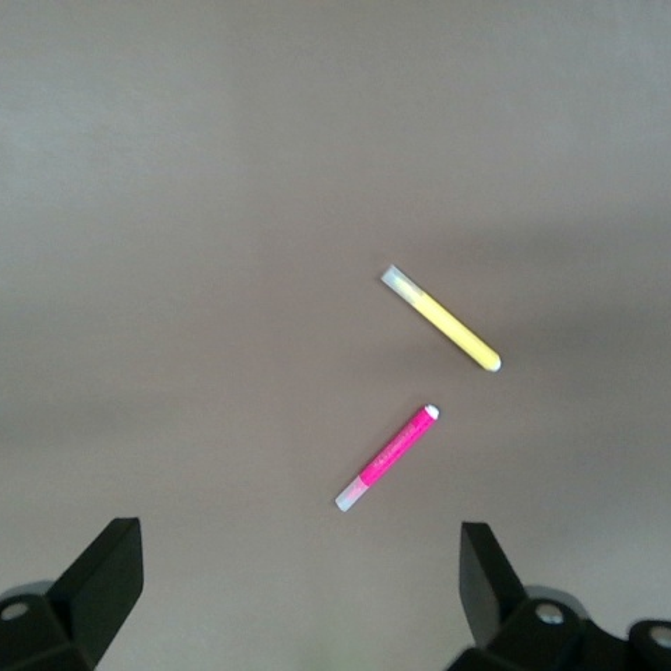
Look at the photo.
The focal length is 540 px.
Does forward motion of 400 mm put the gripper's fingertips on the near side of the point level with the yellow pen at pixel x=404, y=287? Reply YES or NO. NO
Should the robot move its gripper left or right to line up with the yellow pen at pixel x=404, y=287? right
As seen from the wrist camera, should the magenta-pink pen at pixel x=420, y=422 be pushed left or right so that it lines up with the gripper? left
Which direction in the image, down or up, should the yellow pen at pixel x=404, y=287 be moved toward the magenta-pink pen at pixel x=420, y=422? down
